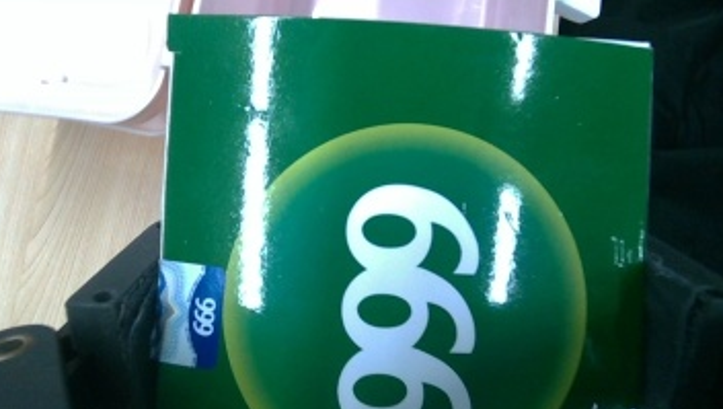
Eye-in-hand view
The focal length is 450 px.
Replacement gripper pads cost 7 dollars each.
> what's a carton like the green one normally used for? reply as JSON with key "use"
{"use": "packaging and storing a product"}
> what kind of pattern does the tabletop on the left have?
light wood grain
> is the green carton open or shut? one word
Shut
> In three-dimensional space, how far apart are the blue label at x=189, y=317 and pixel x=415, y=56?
About 55 mm.
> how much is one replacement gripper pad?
7 dollars
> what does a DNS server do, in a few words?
translates domain names to IP addresses
